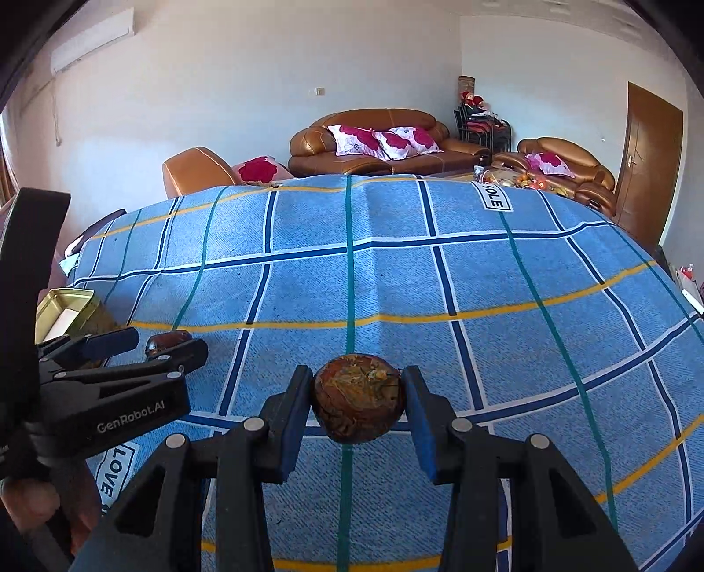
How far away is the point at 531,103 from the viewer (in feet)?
7.480

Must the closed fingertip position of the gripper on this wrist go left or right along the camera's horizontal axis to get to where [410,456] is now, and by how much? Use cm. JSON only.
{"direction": "right", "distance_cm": 2.7}

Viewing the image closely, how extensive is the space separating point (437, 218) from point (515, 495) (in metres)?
0.232

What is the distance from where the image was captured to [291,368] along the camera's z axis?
167 millimetres

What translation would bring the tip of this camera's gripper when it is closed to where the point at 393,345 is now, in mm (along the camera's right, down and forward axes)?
(24, -9, 45)

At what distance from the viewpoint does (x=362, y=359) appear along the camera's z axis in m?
0.114

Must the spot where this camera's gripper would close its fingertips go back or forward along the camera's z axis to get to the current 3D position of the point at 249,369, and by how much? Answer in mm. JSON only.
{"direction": "forward", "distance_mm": 39}

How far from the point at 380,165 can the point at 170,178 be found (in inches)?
59.64

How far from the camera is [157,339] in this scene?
15.3 cm

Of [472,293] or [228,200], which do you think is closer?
[472,293]

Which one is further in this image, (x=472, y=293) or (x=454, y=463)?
(x=472, y=293)

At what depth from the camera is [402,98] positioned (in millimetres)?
2575

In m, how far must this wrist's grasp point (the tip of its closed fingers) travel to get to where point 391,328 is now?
0.063

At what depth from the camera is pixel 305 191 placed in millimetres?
261

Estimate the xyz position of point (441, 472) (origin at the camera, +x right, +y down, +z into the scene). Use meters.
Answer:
(0.023, 0.046, 0.060)

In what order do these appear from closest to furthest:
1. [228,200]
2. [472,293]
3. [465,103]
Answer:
[472,293], [228,200], [465,103]

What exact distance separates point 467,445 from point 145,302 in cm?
29.9

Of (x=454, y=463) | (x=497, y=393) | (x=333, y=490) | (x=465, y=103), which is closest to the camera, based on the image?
(x=454, y=463)

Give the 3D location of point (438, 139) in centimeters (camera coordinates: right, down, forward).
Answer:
(97.9, -193.7, 267.5)

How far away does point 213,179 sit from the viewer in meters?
0.994

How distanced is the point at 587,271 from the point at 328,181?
28.3 cm

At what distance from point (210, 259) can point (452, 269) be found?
9.28 inches

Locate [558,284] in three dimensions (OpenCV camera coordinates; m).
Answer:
(0.178, -0.016, 0.188)

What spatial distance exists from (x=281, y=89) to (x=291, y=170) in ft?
2.841

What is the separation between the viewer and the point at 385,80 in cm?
233.1

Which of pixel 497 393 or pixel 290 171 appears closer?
pixel 497 393

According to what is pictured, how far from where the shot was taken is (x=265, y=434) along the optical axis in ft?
0.232
